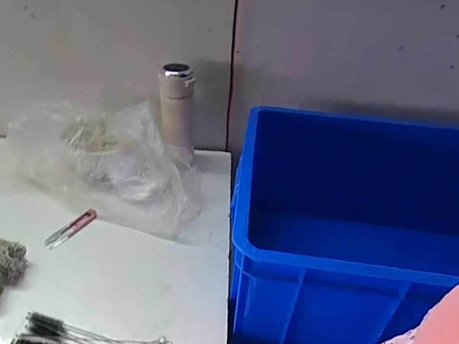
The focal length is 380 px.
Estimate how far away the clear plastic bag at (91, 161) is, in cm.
70.2
